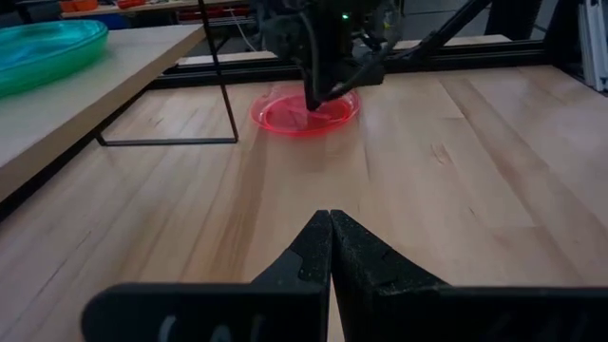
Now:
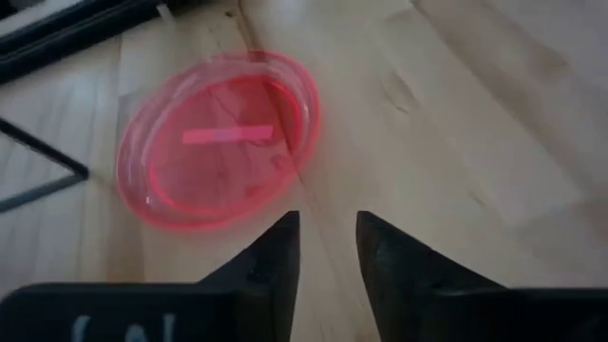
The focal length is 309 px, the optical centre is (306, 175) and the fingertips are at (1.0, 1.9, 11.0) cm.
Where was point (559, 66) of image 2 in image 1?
[545, 168]
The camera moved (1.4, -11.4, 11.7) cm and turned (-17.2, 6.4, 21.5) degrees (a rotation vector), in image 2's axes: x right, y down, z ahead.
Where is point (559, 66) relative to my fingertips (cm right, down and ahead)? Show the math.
Same point in image 1: (545, 168)
Lens distortion: small
With the camera's turn undone = (545, 168) rotated by (17.2, -6.4, -21.5) degrees = (477, -7)
Parallax in x = 477 − 559 = -82 px
Pixels from centre = 477 − 306 = 171 px
Depth = (focal length × move right − pixels from centre × move ahead) / parallax = (309 × 1.4 − 171 × 11.7) / (-82) = (432.6 − 2000.7) / (-82) = -1568.1 / (-82) = 19.1 cm
Right of the camera ≈ 15.9 cm
Down from the camera ≈ -6.8 cm
Offset = (right, down, depth) − fingertips = (15.9, -6.8, 19.1) − (1.0, 1.9, 11.0) = (14.9, -8.7, 8.1) cm
Would the fingertips close on that exact spot? no
